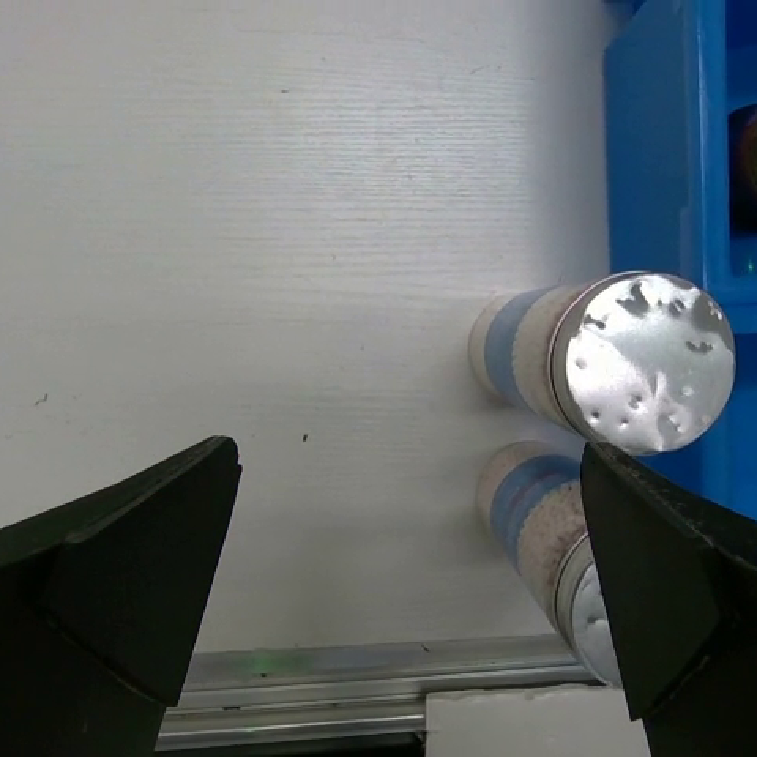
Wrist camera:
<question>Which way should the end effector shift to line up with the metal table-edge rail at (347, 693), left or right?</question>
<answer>left</answer>
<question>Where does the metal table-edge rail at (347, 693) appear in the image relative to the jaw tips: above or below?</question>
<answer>below</answer>
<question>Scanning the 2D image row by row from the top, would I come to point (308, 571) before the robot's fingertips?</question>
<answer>no</answer>
